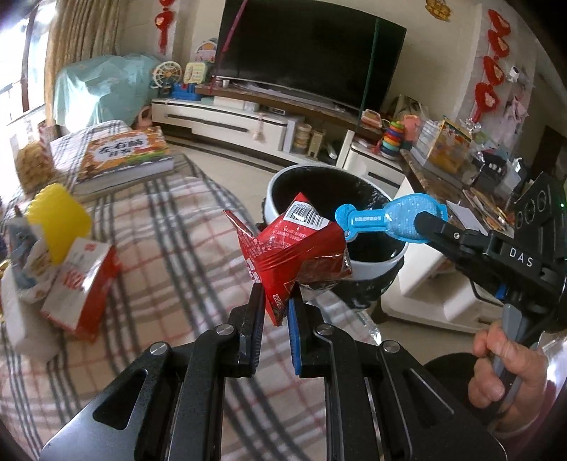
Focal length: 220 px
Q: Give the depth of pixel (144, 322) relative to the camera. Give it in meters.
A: It's roughly 0.15 meters from the lens.
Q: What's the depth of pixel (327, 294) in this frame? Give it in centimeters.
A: Close to 19 centimeters.
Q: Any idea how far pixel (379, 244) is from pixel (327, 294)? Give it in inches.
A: Just about 6 inches.
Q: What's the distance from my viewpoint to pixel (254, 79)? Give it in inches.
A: Roughly 49 inches.
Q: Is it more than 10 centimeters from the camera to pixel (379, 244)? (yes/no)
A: Yes.
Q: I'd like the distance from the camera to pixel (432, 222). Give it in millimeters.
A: About 136 millimeters from the camera.
